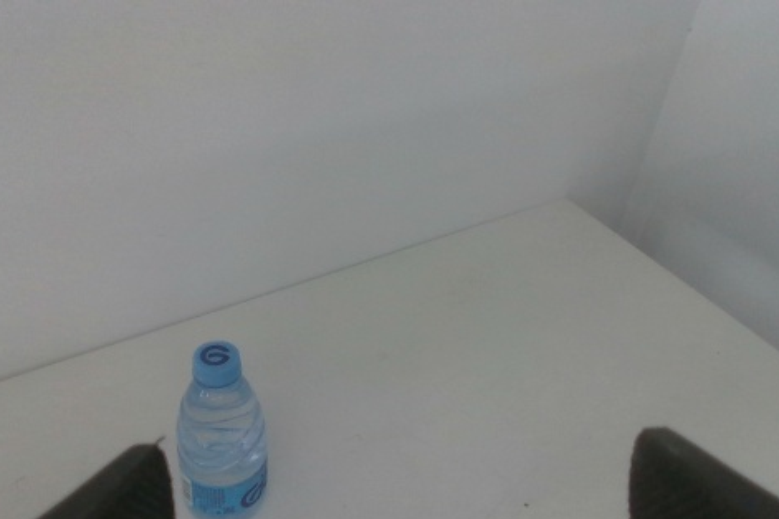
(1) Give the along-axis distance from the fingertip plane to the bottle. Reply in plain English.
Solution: The forward distance from the fingertips along the tool axis to the bottle is 35.6 cm.
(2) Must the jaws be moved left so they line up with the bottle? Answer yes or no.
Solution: Yes
